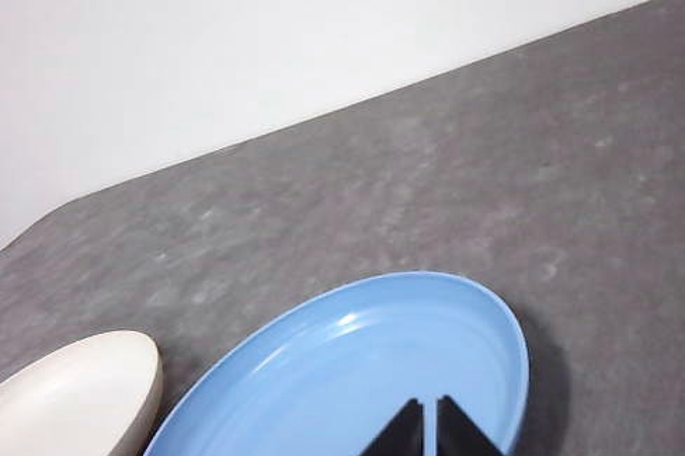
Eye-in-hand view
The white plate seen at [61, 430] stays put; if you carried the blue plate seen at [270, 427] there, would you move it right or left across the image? Left.
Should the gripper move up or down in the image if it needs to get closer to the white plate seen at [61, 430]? Down.
